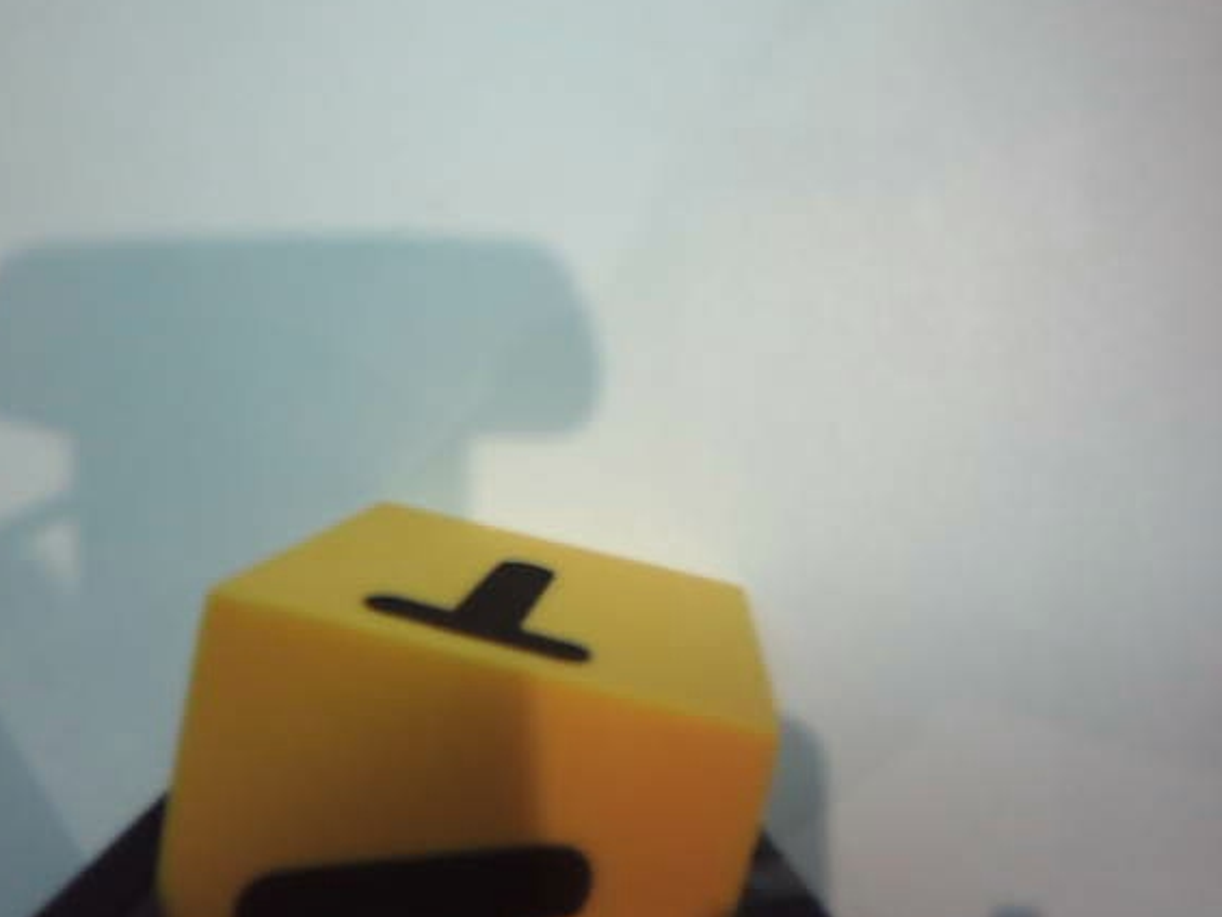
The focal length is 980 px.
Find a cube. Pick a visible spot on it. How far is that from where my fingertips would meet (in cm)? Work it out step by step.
Where the fingertips would meet: pixel (452, 817), depth ≈ 9.5 cm
Cube: pixel (466, 729), depth ≈ 7.9 cm
Ahead = object depth - fingertip depth = 7.9 - 9.5 = -1.6 cm
Right of the fingertips ≈ 0.3 cm
Down from the fingertips ≈ -1.3 cm
Total distance = √(ahead² + right² + down²) = √((-1.6)² + 0.3² + (-1.3)²) = 2.1 cm
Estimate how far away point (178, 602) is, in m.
0.136
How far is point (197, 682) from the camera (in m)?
0.082
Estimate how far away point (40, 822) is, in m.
0.141
